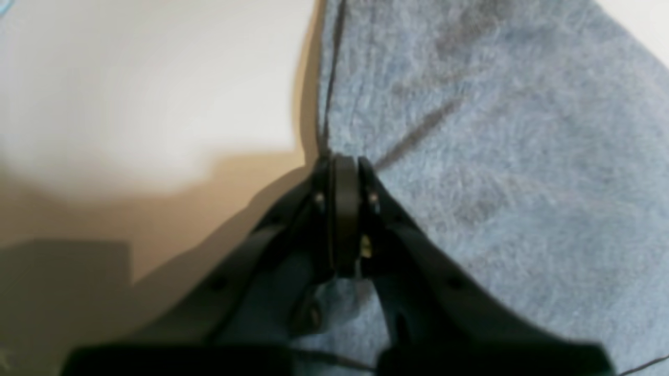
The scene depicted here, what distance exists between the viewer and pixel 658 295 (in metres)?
0.165

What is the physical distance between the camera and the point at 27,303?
0.287ft

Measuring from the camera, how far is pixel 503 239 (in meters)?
0.143

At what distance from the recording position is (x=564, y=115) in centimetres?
15.5

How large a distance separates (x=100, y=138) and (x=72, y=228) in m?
0.031

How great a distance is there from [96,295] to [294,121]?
0.090 metres

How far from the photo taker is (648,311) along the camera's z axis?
0.536ft

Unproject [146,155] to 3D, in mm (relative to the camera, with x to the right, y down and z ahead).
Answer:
(-68, -12, 98)

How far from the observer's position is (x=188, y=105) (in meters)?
0.103

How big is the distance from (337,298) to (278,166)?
0.188 ft

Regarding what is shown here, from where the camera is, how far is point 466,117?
137 millimetres

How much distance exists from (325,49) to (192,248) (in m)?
0.094

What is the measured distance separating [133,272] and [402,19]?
15.0 centimetres

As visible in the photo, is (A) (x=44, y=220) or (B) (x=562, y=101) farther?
(B) (x=562, y=101)

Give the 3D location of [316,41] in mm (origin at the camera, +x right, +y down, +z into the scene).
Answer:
(-10, -62, 118)

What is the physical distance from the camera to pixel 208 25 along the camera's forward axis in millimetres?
107

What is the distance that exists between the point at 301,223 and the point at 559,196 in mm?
146

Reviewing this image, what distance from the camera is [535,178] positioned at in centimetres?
15.1

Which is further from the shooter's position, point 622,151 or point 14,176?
point 622,151

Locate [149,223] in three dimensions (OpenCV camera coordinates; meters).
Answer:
(-0.065, 0.011, 0.097)
